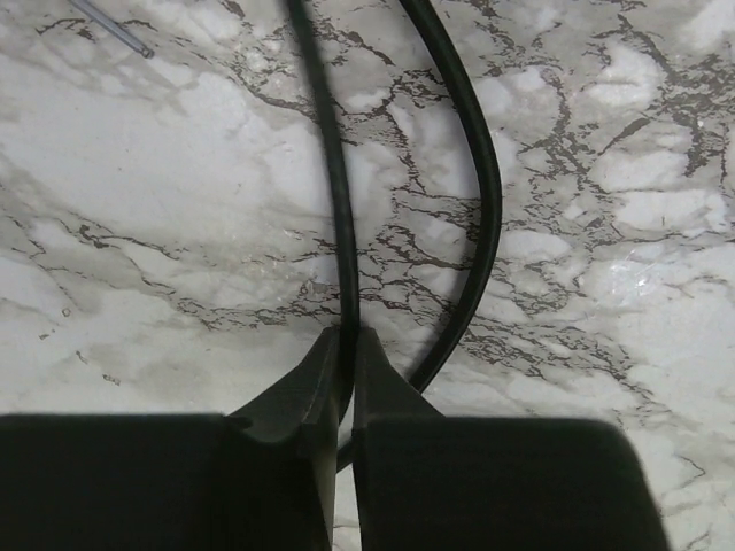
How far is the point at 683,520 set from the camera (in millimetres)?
185

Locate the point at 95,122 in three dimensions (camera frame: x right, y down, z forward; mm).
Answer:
(-78, -45, 126)

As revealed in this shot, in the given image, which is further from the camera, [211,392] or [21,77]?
[211,392]

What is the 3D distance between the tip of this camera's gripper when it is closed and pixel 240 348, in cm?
3.9

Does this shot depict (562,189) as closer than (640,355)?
Yes

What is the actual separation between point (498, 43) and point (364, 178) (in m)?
0.050

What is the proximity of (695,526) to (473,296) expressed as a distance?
14.9 cm

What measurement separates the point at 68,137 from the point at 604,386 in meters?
0.190

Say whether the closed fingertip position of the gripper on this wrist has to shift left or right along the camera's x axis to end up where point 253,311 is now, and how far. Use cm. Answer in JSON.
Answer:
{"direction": "left", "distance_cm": 3.2}

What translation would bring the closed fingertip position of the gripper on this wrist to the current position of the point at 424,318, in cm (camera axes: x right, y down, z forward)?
(2.4, -0.6, 0.0)

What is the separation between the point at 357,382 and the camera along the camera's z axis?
0.100 meters

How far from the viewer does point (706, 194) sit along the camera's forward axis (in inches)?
5.24

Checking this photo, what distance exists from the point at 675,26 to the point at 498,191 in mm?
60

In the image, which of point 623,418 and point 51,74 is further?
point 623,418

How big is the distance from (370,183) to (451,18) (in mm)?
48

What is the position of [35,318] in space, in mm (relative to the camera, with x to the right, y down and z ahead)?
(-113, 13, 150)

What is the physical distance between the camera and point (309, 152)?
12.9 centimetres

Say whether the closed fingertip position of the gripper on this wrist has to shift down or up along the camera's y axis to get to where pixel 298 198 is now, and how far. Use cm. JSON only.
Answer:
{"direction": "up", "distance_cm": 4.4}

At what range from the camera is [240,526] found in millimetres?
43

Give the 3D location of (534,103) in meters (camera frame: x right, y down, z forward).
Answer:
(0.045, -0.049, 0.124)

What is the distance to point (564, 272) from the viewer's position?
14.3 cm

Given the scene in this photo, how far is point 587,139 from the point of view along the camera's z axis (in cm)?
12.7

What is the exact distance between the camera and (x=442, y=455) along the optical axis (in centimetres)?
3.2

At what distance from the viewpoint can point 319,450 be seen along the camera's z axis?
0.075 meters

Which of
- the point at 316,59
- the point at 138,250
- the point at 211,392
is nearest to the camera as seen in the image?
the point at 316,59

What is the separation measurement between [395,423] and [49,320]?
16.0 centimetres

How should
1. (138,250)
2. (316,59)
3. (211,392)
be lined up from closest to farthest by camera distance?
(316,59)
(138,250)
(211,392)
